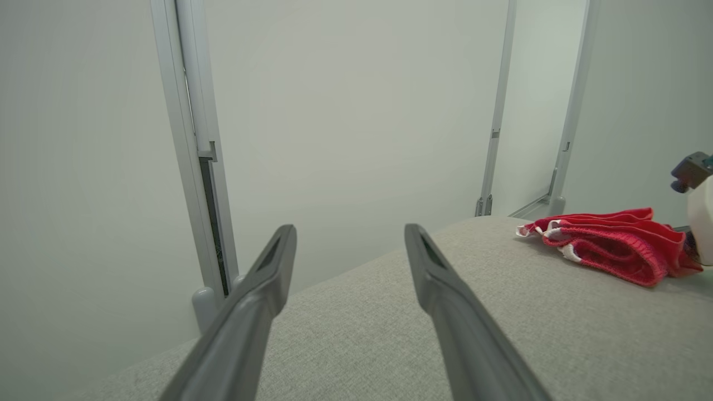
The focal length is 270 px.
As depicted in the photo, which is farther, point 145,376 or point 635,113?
point 635,113

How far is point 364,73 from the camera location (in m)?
0.616

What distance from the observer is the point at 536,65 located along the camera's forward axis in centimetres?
113.2

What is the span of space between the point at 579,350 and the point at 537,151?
1.495m

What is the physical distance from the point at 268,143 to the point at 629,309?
21.72 inches

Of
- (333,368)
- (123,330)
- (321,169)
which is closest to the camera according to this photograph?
(333,368)

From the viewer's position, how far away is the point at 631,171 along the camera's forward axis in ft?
2.855

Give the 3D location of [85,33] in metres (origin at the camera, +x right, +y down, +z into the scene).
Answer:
(-0.346, -0.230, 0.328)

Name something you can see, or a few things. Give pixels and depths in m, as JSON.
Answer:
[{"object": "garment", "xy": [613, 245], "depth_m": 0.301}]

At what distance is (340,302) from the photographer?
10.98 inches

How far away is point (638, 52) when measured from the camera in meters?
0.812

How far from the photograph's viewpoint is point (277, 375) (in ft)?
0.631

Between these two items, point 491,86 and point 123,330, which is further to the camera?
point 491,86

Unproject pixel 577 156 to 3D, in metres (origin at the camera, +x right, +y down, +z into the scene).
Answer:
(0.825, -0.207, 0.994)

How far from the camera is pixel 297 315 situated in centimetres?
26.2

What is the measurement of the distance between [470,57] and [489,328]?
1.001 metres

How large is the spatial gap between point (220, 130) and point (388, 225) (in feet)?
1.673

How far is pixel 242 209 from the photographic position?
0.523m
